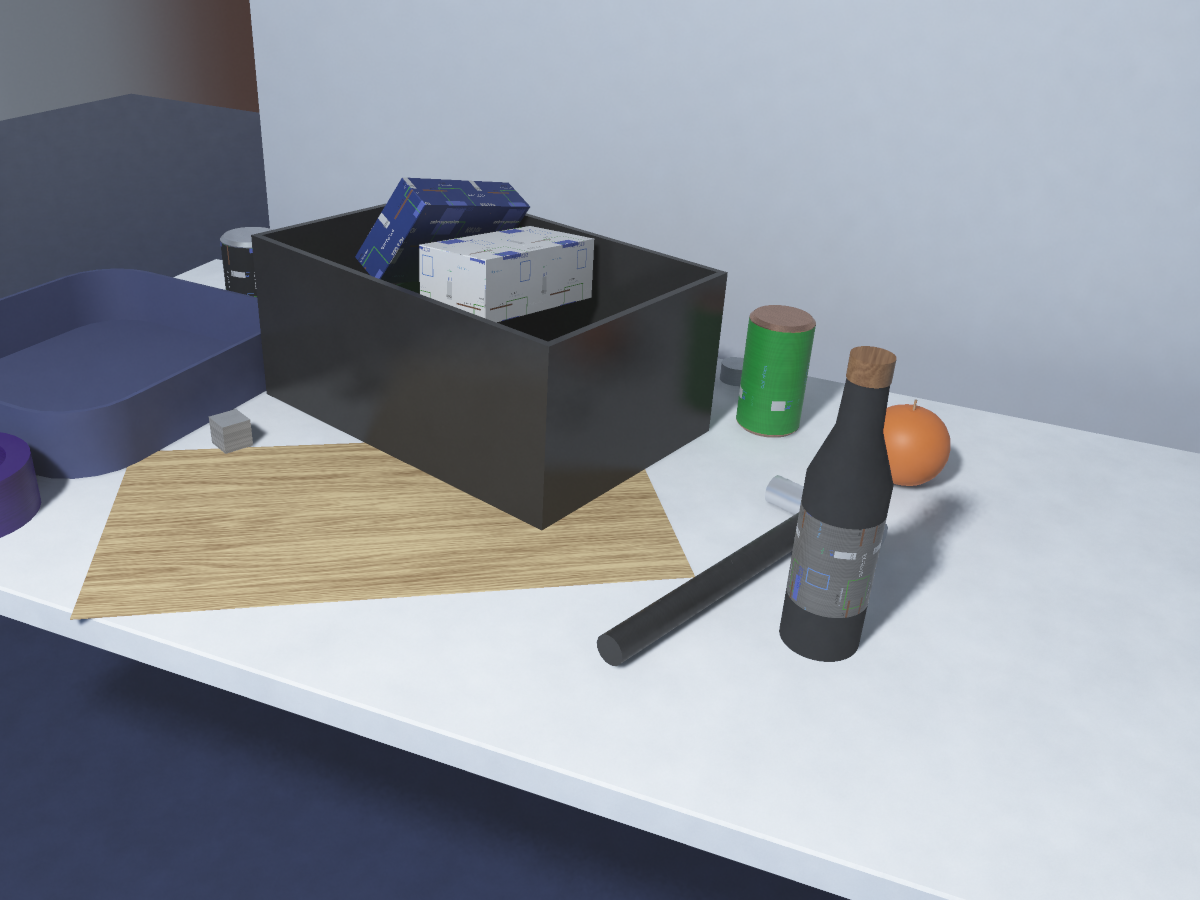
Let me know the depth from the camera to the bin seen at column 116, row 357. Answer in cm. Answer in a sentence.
I'd say 116.8 cm.
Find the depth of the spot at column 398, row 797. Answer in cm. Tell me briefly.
Looks like 173.5 cm.
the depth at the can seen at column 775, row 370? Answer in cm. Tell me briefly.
Maybe 105.9 cm.
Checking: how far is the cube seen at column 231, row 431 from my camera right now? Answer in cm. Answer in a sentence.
The camera is 99.7 cm from the cube seen at column 231, row 431.
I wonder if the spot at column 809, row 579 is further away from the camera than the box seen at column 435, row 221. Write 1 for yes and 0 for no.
0
